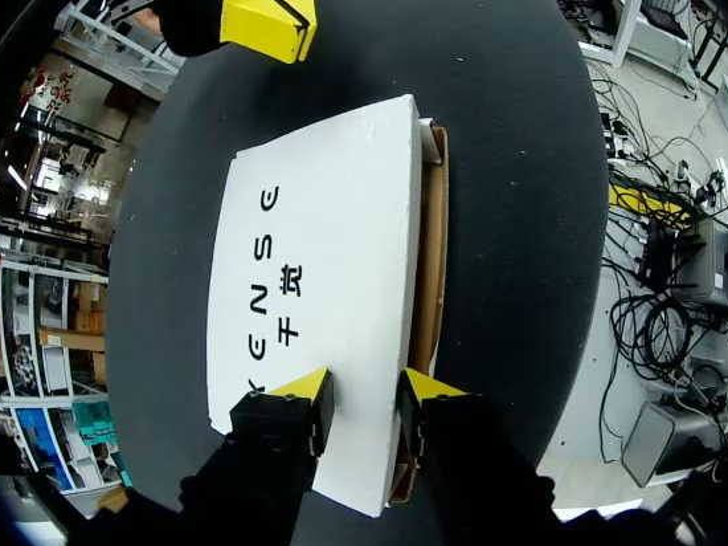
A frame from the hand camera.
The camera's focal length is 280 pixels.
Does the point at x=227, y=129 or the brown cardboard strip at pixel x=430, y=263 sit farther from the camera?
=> the point at x=227, y=129
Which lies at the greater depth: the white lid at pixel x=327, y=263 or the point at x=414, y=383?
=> the white lid at pixel x=327, y=263
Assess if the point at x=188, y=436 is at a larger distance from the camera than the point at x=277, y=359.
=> yes
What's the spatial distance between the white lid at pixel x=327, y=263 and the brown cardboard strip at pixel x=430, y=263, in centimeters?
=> ~4.4 centimeters
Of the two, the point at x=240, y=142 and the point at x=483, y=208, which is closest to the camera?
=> the point at x=483, y=208
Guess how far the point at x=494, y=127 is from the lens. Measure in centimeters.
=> ~14.3 centimeters
